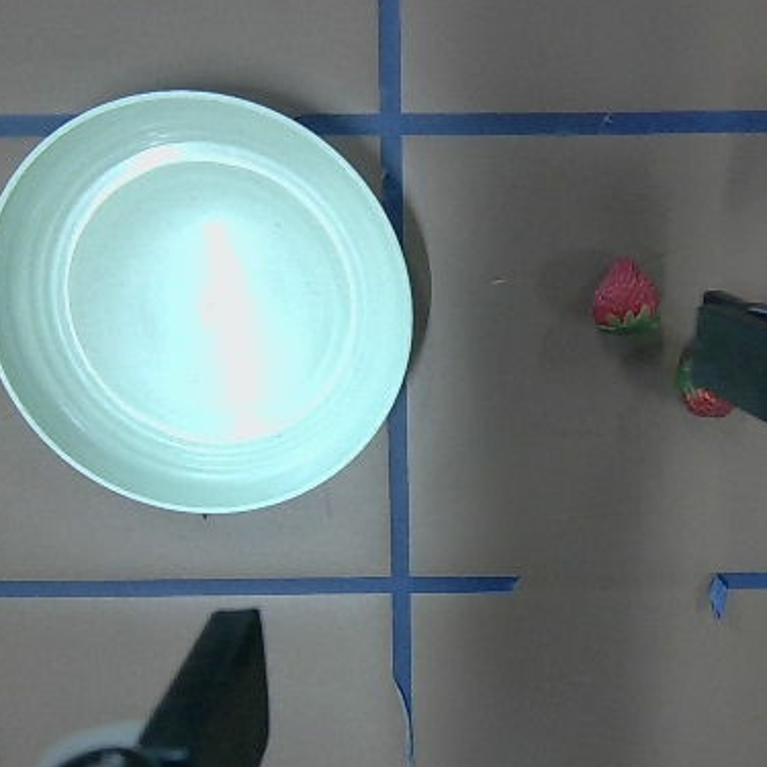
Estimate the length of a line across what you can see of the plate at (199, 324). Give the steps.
Actual size ≈ 19.6 cm
Edges: (195, 93), (195, 510)
Size in pixels = 510 - 93 = 417 px
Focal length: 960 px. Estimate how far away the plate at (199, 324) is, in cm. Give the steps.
Distance from the camera = focal length * actual size / size in pixels = 960 * 19.6 / 417 = 45.1 cm
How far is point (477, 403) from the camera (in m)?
0.482
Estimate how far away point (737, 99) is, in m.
0.441
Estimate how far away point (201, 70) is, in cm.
43.4
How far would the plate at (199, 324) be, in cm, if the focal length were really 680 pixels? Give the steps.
Distance from the camera = focal length * actual size / size in pixels = 680 * 19.6 / 417 = 32.0 cm
